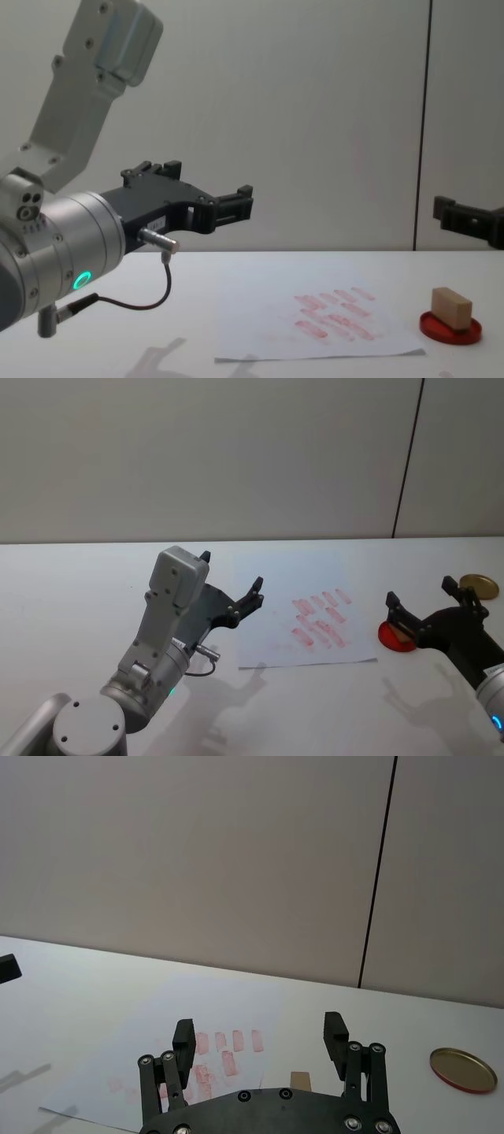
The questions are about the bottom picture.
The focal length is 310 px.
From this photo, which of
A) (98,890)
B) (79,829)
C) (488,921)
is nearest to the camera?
(488,921)

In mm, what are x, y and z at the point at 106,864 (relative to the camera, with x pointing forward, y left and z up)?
(567, 264, 149)

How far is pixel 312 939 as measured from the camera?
522mm

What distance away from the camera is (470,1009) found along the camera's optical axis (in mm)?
473

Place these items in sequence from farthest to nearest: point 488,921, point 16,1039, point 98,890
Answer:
point 98,890
point 488,921
point 16,1039

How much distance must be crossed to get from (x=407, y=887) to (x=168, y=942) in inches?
16.66

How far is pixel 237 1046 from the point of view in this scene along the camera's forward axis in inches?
15.68

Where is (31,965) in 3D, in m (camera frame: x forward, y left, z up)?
(0.582, 0.415, -0.038)

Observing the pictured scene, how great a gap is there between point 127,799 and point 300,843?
0.295m

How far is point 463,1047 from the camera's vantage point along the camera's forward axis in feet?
1.321

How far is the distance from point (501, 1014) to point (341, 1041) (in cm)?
46.1

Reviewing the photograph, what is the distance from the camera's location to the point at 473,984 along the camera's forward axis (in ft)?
1.576

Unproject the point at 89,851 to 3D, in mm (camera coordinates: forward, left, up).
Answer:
(565, 294, 172)

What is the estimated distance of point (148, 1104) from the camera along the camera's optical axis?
0.117 metres

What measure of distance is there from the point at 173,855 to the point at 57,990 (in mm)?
295

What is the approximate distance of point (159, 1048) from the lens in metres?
0.392

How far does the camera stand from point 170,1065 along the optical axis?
136 mm

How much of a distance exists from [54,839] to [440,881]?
659 millimetres

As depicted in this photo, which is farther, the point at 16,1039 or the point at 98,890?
the point at 98,890

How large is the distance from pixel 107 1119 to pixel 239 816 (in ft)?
1.397

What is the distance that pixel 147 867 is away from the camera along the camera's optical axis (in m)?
0.548

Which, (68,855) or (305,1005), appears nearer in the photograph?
(305,1005)
